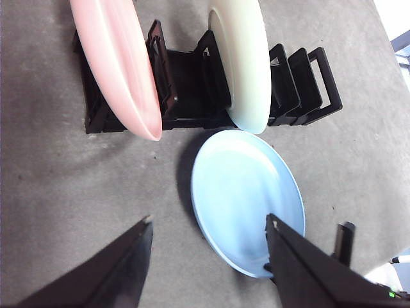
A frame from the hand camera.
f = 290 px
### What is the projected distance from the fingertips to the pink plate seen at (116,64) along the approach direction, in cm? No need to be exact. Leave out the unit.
12

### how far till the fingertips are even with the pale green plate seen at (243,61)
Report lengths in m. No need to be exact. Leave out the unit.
0.20

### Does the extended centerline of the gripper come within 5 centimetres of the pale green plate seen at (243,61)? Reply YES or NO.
NO

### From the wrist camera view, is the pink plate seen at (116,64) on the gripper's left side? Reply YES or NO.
YES

